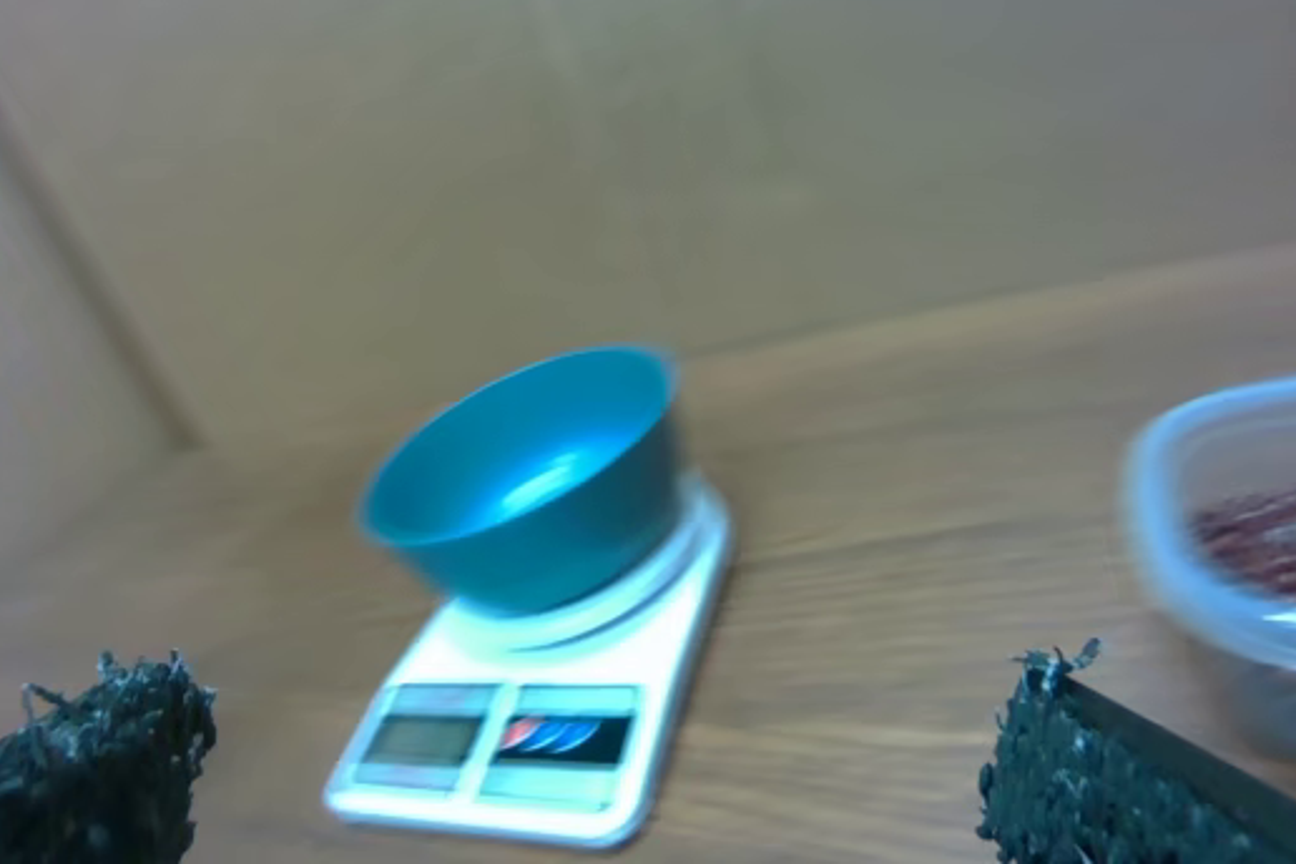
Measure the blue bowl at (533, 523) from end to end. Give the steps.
Physical size ≈ 13.1 cm
Edge pixels: (403, 556), (673, 421)
Size in pixels = √((673 − 403)² + (556 − 421)²) = 302 px
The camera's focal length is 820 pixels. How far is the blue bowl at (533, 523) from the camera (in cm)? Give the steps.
Distance from the camera = focal length × physical size ÷ size in pixels = 820 × 13.1 ÷ 302 = 35.6 cm
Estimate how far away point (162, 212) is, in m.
0.831
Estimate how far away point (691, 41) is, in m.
0.562
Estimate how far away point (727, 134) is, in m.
0.585
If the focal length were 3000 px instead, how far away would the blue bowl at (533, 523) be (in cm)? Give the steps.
Distance from the camera = focal length × physical size ÷ size in pixels = 3000 × 13.1 ÷ 302 = 130.1 cm
